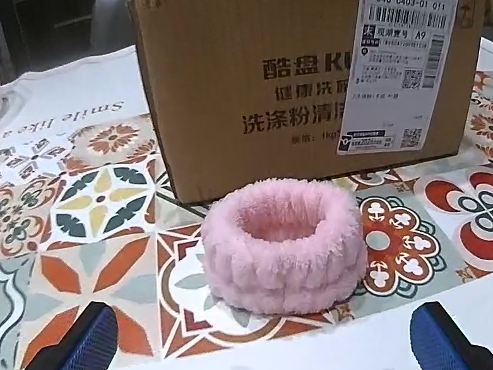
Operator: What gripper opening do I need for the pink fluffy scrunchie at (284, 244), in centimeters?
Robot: For the pink fluffy scrunchie at (284, 244), the width is 7.7 cm.
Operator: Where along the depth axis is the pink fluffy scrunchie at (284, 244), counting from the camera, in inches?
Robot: Looking through the camera, the pink fluffy scrunchie at (284, 244) is about 6.7 in away.
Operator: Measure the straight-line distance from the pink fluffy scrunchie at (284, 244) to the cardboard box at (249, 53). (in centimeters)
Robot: The real-world distance between the pink fluffy scrunchie at (284, 244) and the cardboard box at (249, 53) is approximately 10.9 cm.
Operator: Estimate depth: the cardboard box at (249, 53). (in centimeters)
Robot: The z-distance from the camera to the cardboard box at (249, 53) is 20.6 cm.
